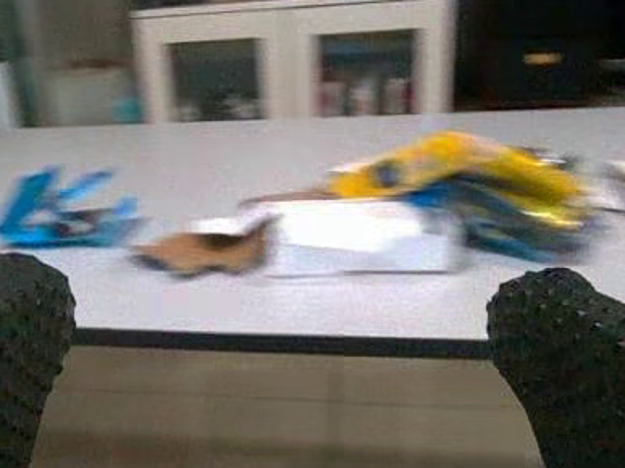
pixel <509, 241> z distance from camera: 525 mm.
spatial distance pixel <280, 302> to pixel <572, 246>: 235 mm.
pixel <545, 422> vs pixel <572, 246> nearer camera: Pixel <545, 422>.
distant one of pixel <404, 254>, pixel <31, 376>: Pixel <404, 254>.
